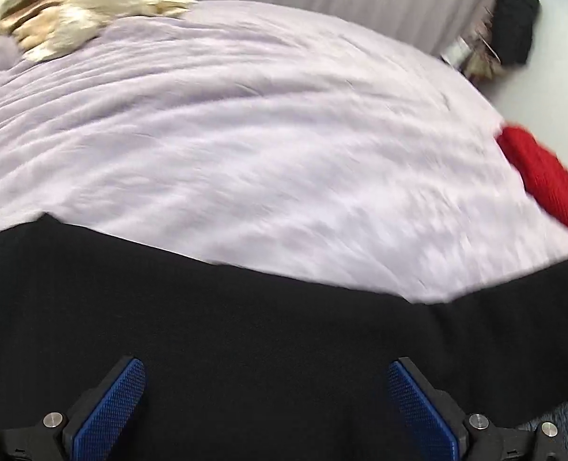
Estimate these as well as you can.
1. How far would I have to move to get from the lilac bed cover at column 215, row 141 to point column 273, row 45 in a straight line? Answer in a sentence.
The direct distance between the lilac bed cover at column 215, row 141 and point column 273, row 45 works out to 18.2 inches.
2. How far would I have to move to get from point column 228, row 448 to point column 356, row 419 in a straight line? Answer in a sentence.
The direct distance between point column 228, row 448 and point column 356, row 419 works out to 2.9 inches.
3. How far would I have to move to get from point column 79, row 119 to point column 60, row 237 in a straight line? Answer in a sentence.
The direct distance between point column 79, row 119 and point column 60, row 237 works out to 8.4 inches.
4. How far would I have to move to get from point column 459, row 193 to point column 156, row 47 in a straight line? Answer in a sentence.
The direct distance between point column 459, row 193 and point column 156, row 47 works out to 23.3 inches.
